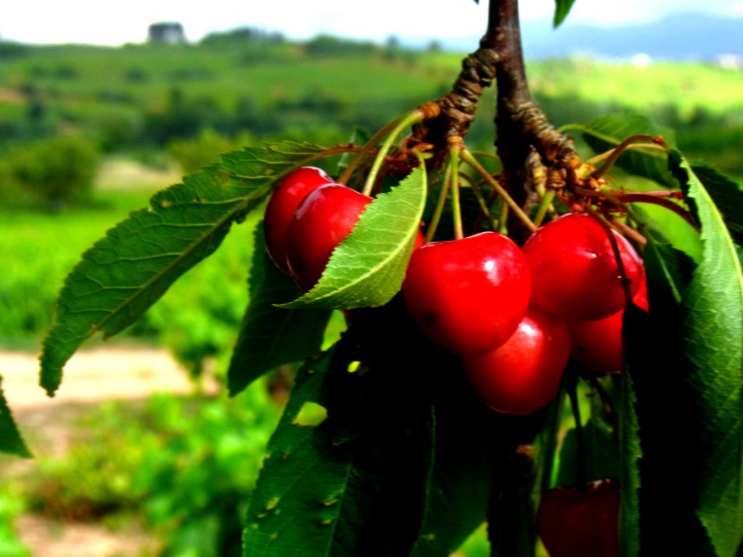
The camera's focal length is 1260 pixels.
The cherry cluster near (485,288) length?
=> 69 millimeters
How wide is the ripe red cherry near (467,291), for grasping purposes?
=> 23 millimeters
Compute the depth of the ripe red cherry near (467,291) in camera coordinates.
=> 223 millimeters
